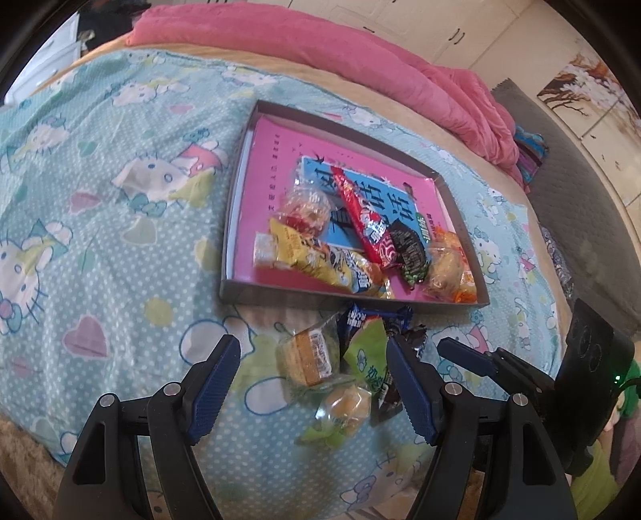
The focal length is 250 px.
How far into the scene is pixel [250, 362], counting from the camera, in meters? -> 0.154 m
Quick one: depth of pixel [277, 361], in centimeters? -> 16.3 cm
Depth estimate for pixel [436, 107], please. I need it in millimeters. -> 580 mm
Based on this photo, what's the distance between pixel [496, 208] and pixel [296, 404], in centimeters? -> 65.2 cm
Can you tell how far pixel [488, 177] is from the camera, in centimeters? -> 64.6 cm
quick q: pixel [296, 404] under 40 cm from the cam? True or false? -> true
